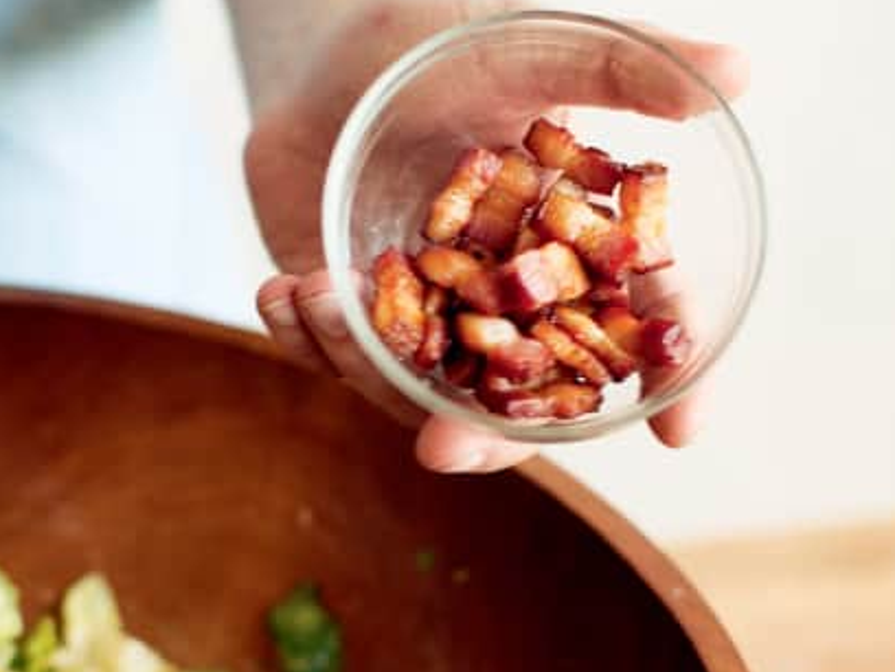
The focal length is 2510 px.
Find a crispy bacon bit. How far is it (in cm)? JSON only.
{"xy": [398, 304], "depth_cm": 51.7}
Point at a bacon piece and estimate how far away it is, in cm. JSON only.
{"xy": [648, 214], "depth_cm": 51.9}
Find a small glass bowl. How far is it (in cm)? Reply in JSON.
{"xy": [494, 117], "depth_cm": 55.0}
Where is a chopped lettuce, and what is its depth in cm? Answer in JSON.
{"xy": [310, 670], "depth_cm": 63.0}
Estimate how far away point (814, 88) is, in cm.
84.0
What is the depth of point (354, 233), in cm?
54.2
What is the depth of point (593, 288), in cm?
52.2
